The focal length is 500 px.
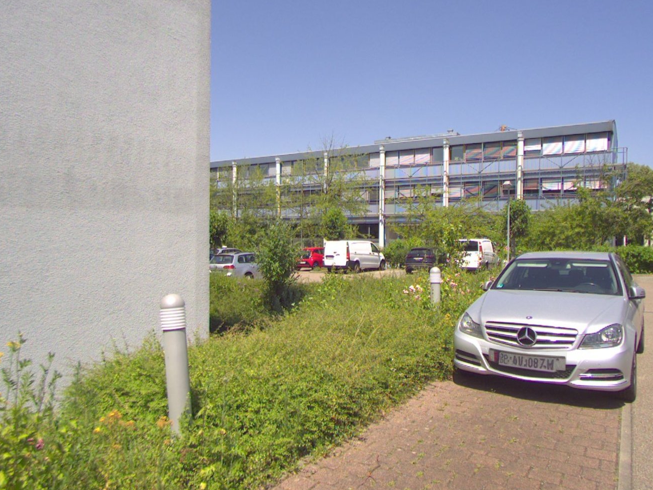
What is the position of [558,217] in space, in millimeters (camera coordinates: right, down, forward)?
(13291, -1486, 28797)

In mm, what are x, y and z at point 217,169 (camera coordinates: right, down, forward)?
(-12509, -8333, 56760)

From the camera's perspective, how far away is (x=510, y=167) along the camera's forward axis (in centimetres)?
3922

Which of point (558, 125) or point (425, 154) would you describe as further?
point (425, 154)

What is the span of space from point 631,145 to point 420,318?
35.5 meters

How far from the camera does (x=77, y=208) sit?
22.1 feet

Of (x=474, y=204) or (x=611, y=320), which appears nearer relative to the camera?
(x=611, y=320)

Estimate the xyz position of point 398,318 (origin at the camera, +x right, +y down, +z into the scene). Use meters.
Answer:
(0.98, 0.97, 6.82)

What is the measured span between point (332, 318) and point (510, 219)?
2019cm

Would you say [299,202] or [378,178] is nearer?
[299,202]

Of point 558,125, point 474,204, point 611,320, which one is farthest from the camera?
point 558,125

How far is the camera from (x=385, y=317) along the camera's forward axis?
701 centimetres

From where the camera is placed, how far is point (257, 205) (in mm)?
53626

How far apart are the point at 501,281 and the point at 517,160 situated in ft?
119

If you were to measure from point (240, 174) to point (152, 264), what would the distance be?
39.6 m

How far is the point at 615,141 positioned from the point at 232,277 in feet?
106

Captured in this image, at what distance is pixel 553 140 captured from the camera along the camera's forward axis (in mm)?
38491

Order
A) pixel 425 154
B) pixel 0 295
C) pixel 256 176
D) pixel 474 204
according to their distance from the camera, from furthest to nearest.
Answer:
1. pixel 256 176
2. pixel 425 154
3. pixel 474 204
4. pixel 0 295

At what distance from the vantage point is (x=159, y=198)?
7.80m

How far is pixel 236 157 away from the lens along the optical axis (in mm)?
54783

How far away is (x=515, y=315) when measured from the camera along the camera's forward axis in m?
5.08

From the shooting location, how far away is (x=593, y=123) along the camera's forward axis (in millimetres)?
36762

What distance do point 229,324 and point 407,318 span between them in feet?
32.4
